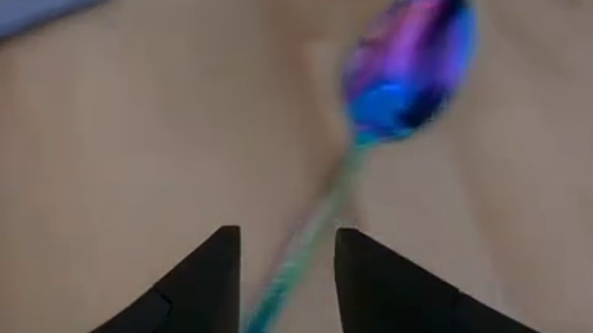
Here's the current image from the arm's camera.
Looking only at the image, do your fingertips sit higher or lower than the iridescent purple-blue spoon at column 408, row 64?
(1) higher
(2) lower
(2) lower
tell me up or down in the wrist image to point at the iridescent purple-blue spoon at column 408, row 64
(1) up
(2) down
(1) up
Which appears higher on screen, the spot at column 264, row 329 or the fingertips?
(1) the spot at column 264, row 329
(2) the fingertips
(2) the fingertips
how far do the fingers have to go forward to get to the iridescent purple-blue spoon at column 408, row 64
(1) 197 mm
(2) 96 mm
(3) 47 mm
(2) 96 mm
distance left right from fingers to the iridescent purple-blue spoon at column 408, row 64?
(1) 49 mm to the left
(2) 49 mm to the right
(2) 49 mm to the right
